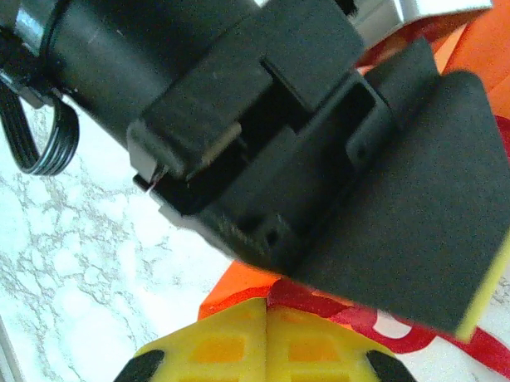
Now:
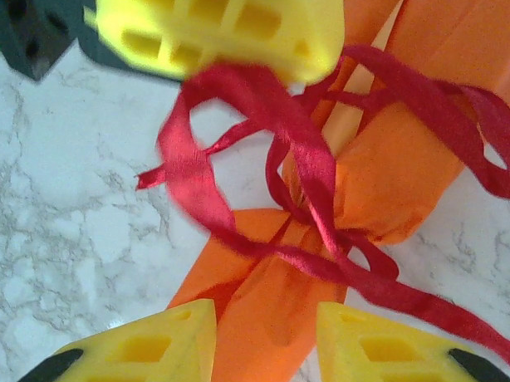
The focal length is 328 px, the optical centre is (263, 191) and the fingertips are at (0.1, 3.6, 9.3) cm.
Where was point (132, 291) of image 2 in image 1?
[167, 277]
